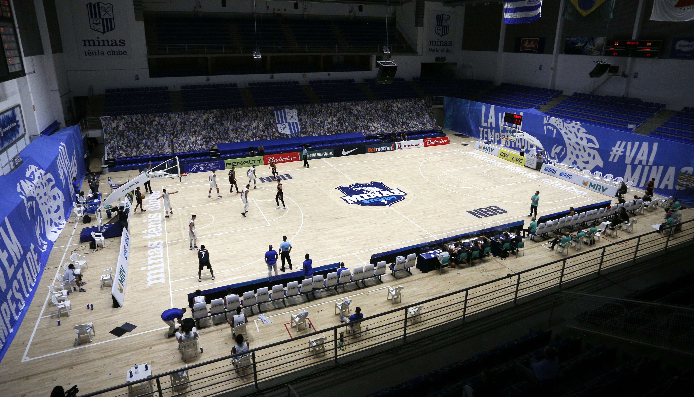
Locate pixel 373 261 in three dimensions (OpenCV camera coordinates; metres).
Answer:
(0.89, 2.09, 14.30)

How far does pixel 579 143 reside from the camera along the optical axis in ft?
85.9

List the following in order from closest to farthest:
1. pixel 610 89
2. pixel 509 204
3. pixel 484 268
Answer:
pixel 484 268 → pixel 509 204 → pixel 610 89

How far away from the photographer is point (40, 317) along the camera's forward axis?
38.7 feet

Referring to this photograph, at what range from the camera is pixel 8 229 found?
12.1m

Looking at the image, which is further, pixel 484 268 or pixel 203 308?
pixel 484 268

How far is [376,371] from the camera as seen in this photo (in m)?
7.31

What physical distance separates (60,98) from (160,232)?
1379cm

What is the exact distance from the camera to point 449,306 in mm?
9946

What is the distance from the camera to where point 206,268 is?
14606 millimetres

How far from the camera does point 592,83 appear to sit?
29819 mm

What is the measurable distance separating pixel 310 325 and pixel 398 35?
35.1m

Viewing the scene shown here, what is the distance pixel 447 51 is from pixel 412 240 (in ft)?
99.3

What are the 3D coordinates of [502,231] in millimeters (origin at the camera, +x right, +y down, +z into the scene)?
(5793, 1233, 15810)

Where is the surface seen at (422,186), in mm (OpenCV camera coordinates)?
(4080, -654, 22886)

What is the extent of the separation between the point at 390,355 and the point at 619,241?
12230 mm

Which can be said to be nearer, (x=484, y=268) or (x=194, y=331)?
(x=194, y=331)

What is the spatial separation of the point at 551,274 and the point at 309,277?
7.19 metres

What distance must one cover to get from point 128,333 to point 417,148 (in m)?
24.4

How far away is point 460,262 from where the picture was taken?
1441 centimetres

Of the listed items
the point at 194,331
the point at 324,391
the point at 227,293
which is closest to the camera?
the point at 324,391

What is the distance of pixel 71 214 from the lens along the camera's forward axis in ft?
62.0

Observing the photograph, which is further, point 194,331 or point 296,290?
point 296,290
